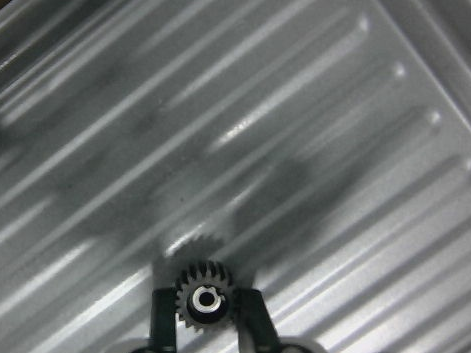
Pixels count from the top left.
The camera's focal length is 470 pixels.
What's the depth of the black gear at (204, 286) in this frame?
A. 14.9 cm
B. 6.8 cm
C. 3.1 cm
A
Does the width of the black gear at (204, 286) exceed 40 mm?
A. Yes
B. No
B
